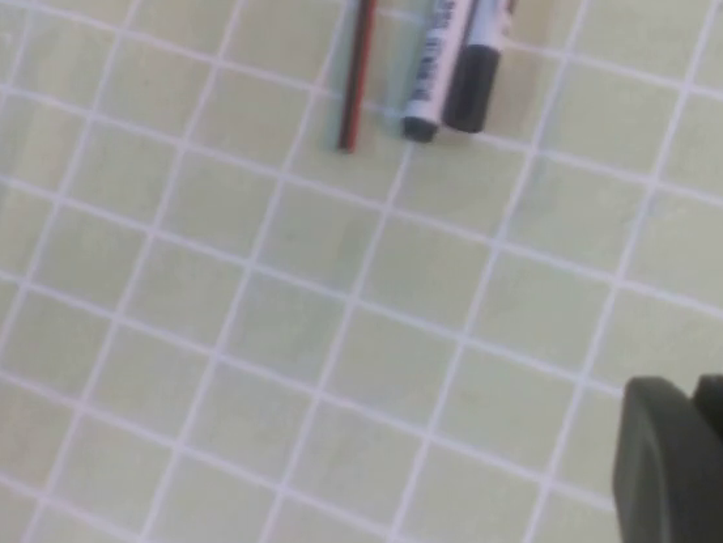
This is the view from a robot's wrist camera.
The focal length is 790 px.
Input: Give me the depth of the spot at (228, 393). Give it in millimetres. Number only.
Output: 328
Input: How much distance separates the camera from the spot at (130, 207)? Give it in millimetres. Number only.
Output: 350
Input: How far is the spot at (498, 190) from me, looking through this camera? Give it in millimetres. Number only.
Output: 317
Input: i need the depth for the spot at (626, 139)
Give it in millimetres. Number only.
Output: 309
